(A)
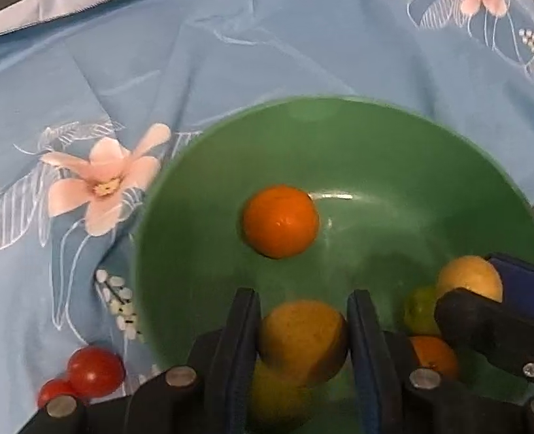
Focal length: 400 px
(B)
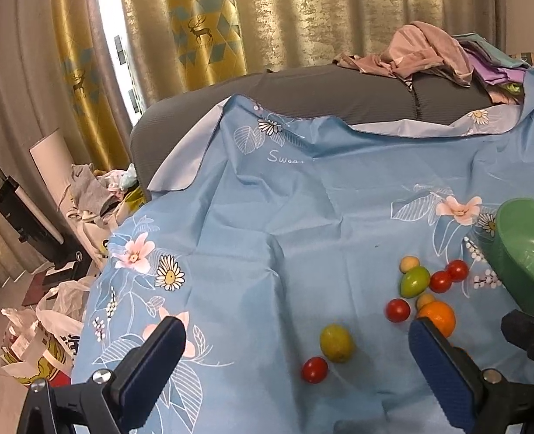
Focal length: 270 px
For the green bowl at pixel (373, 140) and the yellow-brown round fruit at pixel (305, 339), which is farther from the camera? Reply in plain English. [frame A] The green bowl, by depth.
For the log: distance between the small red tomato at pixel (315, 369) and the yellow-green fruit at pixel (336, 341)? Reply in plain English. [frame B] About 1.4 in, straight-line.
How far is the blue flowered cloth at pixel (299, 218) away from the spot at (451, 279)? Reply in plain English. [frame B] Around 9.3 in.
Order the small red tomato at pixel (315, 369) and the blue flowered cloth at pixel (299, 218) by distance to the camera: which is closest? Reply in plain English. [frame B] The nearer one is the small red tomato.
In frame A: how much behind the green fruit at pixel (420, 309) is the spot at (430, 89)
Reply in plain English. Looks like 5.9 in.
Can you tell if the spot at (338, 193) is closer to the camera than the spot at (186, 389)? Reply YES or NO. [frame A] NO.
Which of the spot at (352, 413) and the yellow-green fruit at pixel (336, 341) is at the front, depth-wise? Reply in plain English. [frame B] It looks like the spot at (352, 413) is nearer.
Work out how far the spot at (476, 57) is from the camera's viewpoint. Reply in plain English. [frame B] The spot at (476, 57) sits about 20.1 in away.
